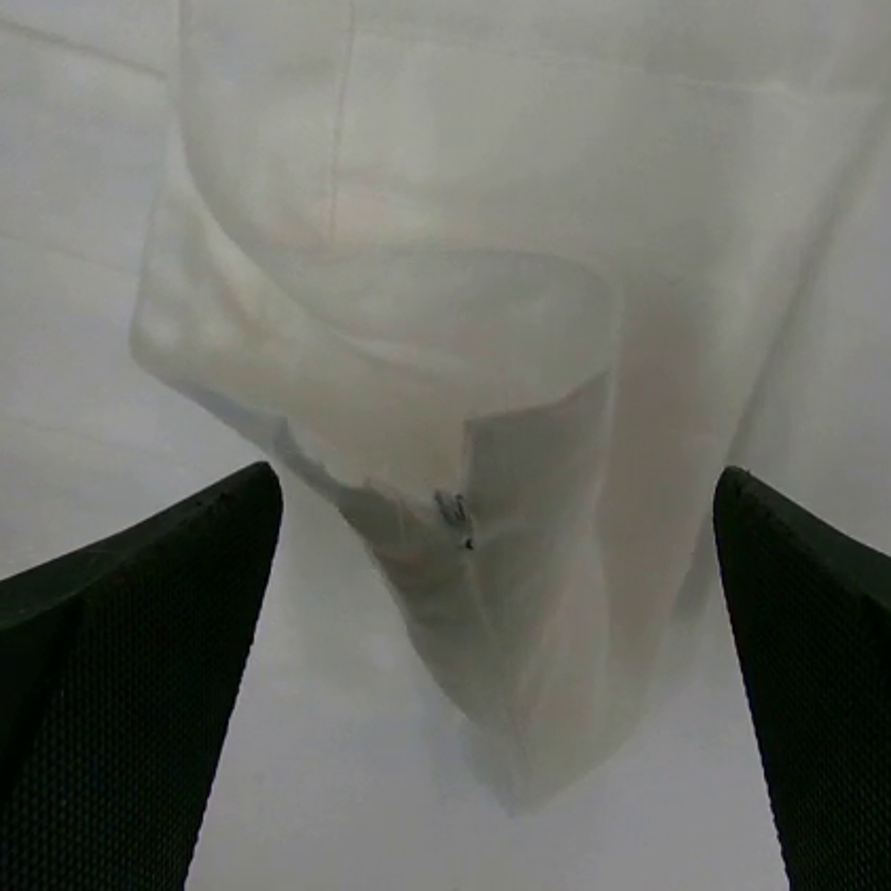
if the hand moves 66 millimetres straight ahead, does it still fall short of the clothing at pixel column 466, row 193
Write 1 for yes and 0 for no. 1
